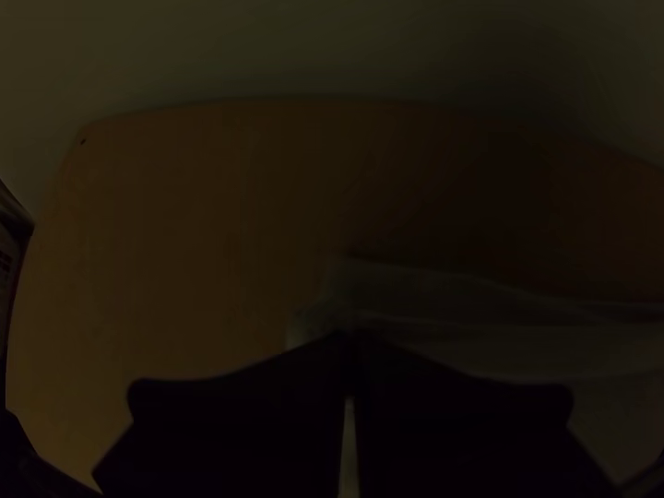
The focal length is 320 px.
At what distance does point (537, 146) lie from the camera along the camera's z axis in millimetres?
239

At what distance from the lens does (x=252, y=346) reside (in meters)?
0.176

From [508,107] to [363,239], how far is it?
21.7cm

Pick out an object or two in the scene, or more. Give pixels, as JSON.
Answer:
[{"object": "cloth", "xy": [500, 323]}]

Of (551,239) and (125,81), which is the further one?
(125,81)

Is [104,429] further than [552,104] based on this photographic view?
No

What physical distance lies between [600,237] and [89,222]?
0.435 metres

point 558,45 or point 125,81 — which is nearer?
point 558,45

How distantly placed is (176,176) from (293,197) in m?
0.100

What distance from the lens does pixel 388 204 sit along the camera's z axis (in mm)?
212

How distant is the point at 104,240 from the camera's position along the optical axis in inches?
8.11

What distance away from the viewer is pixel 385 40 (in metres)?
0.217

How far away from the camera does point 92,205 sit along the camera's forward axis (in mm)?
220

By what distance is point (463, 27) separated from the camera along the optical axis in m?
0.195

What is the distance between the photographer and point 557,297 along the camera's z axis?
155 mm

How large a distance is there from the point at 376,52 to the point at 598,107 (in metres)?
0.255

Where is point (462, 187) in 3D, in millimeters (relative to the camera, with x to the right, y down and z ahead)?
(95, -45, 218)

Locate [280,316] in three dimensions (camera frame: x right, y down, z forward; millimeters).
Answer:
(-30, 40, 183)
